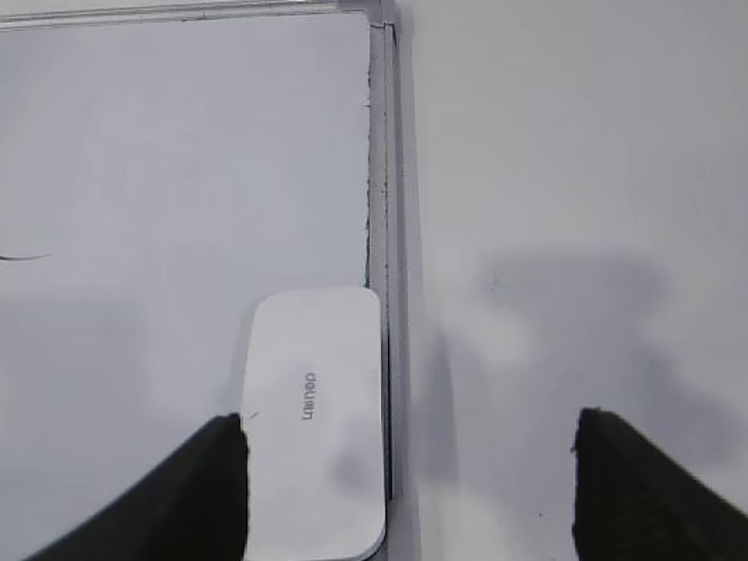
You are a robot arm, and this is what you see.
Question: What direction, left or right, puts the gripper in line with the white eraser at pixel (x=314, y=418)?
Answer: Left

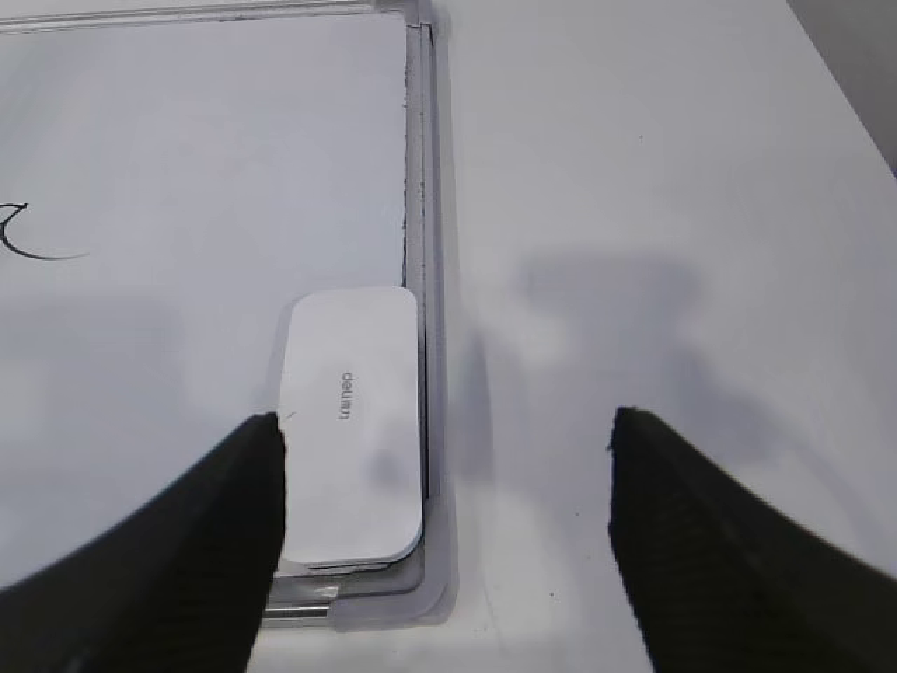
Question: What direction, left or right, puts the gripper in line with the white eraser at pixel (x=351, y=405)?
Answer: Left

